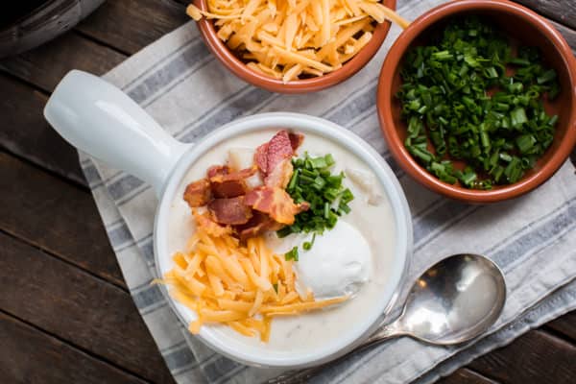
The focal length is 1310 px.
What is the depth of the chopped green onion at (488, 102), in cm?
71.3
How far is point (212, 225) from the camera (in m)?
0.676
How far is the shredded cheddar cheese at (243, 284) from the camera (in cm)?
67.3
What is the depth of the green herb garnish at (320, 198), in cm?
67.8
